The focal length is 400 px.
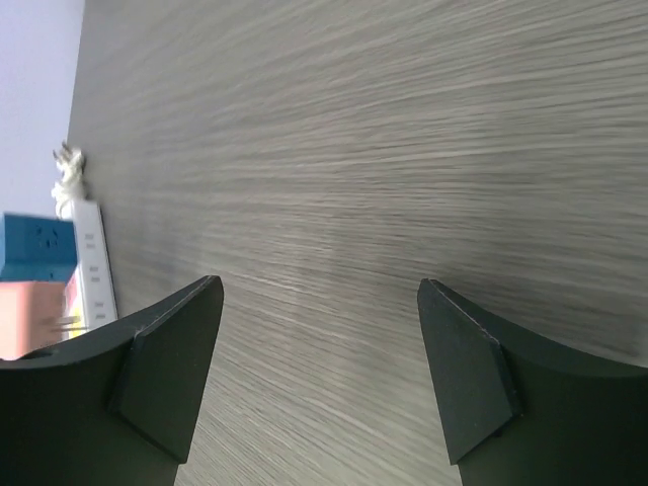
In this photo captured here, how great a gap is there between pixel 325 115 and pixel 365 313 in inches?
4.12

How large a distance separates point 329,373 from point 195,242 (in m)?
0.155

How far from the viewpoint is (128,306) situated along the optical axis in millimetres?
374

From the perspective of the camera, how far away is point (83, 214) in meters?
0.433

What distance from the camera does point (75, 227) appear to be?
41.7 cm

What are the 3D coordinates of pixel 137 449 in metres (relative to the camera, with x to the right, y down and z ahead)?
(-0.041, 0.045, 0.086)

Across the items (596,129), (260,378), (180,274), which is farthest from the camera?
(180,274)

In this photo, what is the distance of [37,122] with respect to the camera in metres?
0.600

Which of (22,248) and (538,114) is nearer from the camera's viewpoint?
(538,114)

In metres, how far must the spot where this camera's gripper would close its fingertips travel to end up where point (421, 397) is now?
0.060

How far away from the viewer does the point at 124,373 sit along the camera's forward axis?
80 mm

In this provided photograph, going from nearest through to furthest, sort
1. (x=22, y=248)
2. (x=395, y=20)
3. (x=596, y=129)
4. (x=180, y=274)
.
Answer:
(x=596, y=129), (x=395, y=20), (x=180, y=274), (x=22, y=248)

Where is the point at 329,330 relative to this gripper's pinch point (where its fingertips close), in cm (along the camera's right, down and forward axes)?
(0.5, 2.5, 4.4)

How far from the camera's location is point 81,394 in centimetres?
6.6

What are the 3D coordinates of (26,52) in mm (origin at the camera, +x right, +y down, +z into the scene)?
(-441, -281, 580)

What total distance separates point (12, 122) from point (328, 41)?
595 mm

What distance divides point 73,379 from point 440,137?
0.146 metres

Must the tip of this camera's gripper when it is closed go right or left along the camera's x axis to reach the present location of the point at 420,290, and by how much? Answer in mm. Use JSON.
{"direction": "right", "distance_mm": 39}

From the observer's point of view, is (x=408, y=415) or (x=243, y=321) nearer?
(x=408, y=415)

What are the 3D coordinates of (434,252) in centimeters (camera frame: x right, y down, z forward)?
(4.4, 0.4, 15.8)

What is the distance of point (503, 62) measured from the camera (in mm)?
145

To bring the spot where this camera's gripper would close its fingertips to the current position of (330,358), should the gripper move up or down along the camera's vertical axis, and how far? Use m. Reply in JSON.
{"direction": "down", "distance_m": 0.038}

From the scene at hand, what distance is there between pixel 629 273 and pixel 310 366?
0.139 m

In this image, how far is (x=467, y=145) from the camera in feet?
0.500

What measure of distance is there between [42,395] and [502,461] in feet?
0.274

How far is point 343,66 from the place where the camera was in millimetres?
203

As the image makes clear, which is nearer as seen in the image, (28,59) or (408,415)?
(408,415)
